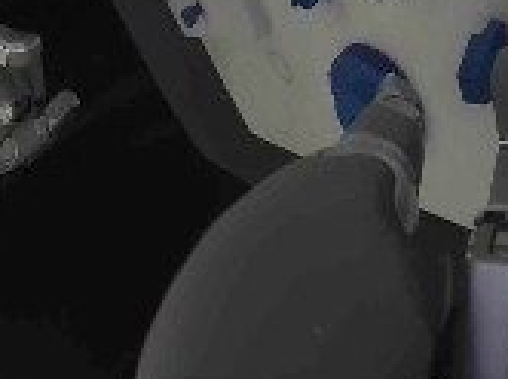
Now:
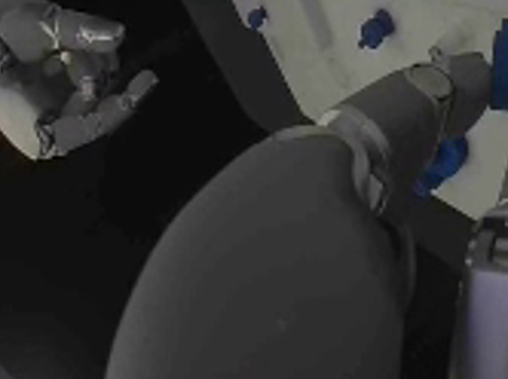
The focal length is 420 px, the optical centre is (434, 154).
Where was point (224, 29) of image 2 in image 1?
[162, 42]
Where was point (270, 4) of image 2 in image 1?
out of view
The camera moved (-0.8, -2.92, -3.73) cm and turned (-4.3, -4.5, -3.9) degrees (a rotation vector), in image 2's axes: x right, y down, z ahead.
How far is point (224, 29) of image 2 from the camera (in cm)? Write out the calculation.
In image 1: (162, 42)
Lens distortion: too large to triangulate
Depth ≈ 54.7 cm
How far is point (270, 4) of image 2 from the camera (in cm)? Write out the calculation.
In image 1: out of view, so can't triangulate
Depth ≈ 31.4 cm
